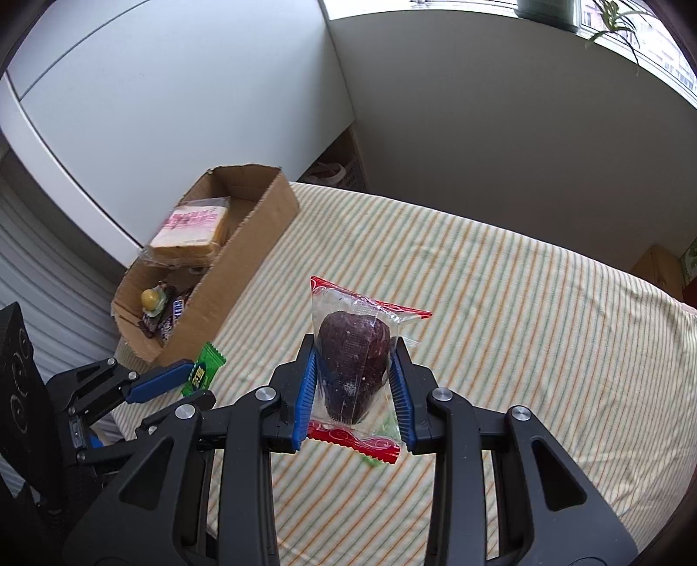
Prompt: Give the depth of the surface at <121, 284> relative to the camera.
(A) 0.71 m
(B) 0.44 m
(C) 0.17 m
(D) 0.27 m
Response: D

Prompt: Compared with the surface at <242, 259>, is the surface at <395, 79> closer to the camera?
(A) Yes
(B) No
Response: B

Prompt: Of the surface at <444, 192> and the surface at <477, 179>, which is a longer way from the camera?
(A) the surface at <444, 192>
(B) the surface at <477, 179>
Response: A

Prompt: Depth difference? the surface at <441, 128> vs. the surface at <352, 387>.
(A) 0.80 m
(B) 0.47 m
Response: B

